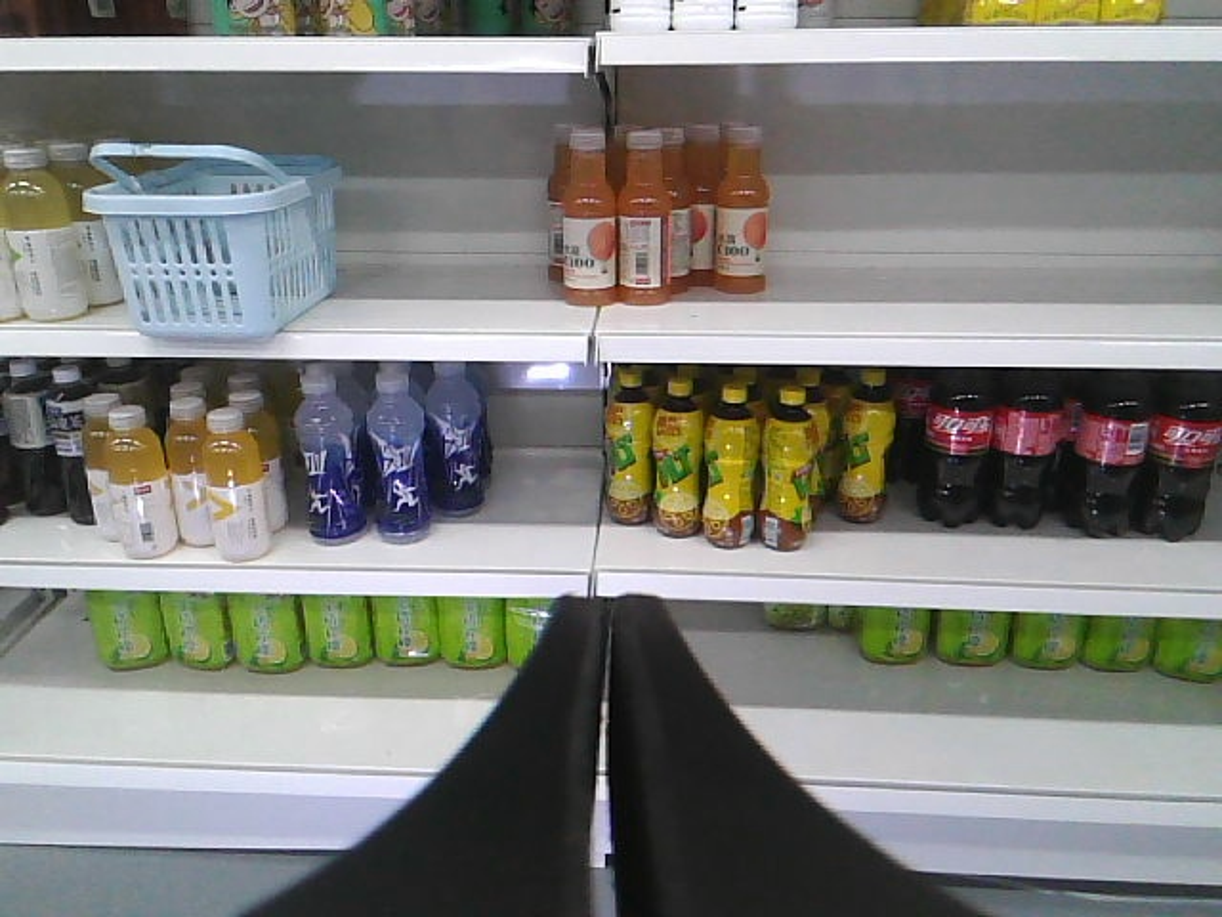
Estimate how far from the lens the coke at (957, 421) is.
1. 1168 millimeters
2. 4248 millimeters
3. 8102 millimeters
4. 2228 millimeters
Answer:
1. 1168 millimeters
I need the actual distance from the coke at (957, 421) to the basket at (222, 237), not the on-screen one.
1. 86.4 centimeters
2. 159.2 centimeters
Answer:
1. 86.4 centimeters
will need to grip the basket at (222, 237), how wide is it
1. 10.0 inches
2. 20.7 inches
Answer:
1. 10.0 inches
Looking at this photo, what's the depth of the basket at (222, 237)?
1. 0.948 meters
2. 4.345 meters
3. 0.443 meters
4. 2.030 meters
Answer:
1. 0.948 meters
